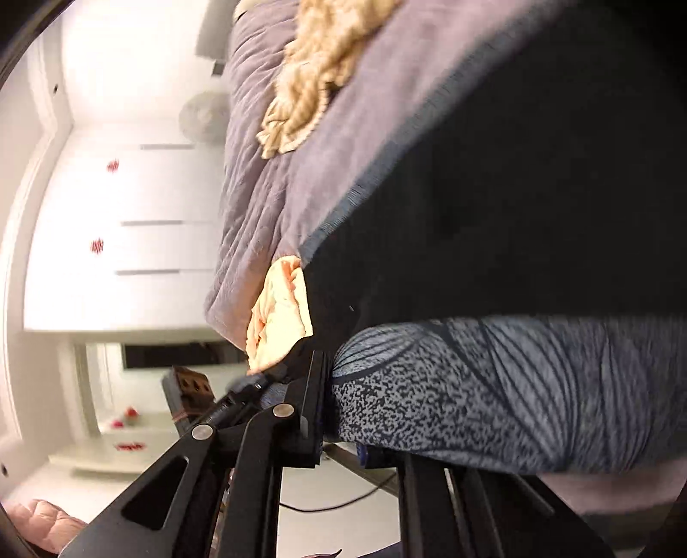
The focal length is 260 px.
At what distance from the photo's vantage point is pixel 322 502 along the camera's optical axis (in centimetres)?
113.5

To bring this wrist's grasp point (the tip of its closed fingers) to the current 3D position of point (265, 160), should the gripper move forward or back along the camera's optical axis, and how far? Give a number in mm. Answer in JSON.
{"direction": "forward", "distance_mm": 506}

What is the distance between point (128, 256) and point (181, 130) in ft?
3.44

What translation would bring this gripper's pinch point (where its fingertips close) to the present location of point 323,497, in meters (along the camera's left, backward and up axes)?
(0.094, -1.053, -1.145)

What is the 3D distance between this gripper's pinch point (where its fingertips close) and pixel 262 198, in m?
0.62

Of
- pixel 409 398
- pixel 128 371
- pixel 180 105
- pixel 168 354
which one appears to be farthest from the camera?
pixel 168 354

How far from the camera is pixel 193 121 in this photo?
4.841ft

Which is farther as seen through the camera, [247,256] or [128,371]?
[128,371]

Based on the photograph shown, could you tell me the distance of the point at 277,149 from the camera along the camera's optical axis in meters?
0.60

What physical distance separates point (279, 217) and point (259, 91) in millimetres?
453

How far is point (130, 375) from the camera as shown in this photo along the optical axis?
2589mm

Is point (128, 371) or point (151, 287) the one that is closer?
point (151, 287)

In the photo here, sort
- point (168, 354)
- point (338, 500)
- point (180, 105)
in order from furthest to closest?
point (168, 354) → point (180, 105) → point (338, 500)

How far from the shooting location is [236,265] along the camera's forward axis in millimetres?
668

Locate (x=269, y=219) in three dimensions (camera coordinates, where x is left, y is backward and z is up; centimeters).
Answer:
(17.0, -60.7, 17.3)

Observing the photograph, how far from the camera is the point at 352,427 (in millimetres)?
80

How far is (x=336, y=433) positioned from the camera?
0.271 ft

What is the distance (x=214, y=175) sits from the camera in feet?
5.64

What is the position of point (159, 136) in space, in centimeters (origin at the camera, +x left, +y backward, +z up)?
(143.1, -145.6, 122.7)

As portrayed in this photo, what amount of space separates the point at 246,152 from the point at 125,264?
142.1 centimetres

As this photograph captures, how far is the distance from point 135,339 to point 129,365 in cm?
210.7

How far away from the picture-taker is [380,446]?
0.07m

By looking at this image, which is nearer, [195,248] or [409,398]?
[409,398]

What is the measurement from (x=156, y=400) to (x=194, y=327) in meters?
2.18

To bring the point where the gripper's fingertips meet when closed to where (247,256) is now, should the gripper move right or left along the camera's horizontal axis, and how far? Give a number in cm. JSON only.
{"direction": "left", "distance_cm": 23.5}

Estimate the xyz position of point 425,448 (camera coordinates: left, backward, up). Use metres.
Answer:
(-0.024, -0.063, -0.045)

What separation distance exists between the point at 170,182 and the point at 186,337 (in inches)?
45.38
